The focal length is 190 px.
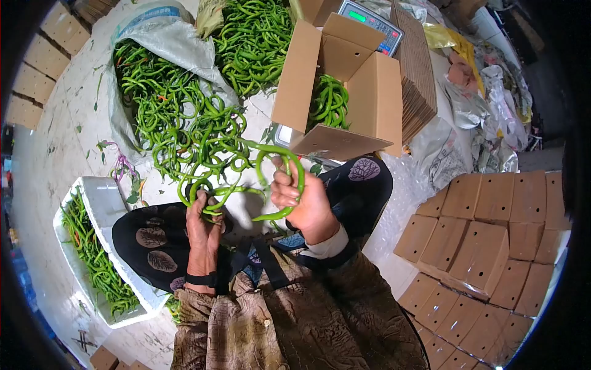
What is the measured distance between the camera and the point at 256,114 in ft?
2.410

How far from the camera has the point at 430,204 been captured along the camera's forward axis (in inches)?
30.53

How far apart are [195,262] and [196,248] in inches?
1.22

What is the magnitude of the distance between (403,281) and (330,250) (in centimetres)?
97.9

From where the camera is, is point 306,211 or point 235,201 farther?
point 235,201

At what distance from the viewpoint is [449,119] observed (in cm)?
94.8

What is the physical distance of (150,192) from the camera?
0.645m

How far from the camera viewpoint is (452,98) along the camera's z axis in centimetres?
94.3

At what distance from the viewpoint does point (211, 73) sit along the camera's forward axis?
534 mm

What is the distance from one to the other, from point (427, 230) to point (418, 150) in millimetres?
389

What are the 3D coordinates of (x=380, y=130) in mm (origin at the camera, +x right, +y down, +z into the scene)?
(243, -115, 449)

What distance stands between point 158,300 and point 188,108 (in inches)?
31.16

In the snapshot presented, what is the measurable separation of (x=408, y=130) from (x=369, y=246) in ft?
1.739

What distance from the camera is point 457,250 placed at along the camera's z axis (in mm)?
474

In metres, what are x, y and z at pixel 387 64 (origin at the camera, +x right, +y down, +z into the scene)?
(0.310, -0.346, 0.465)

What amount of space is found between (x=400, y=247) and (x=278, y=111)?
89.6cm

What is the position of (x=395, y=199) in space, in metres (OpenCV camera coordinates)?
(0.498, 0.117, 0.782)

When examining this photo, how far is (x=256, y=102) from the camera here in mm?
738

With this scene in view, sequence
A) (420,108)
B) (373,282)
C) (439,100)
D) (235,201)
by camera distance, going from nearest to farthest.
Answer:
(373,282), (420,108), (235,201), (439,100)

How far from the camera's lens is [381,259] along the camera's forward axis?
753 mm

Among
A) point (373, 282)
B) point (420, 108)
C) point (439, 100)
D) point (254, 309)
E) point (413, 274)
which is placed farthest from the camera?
point (439, 100)

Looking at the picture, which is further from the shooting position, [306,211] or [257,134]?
[257,134]

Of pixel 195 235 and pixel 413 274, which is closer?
pixel 195 235
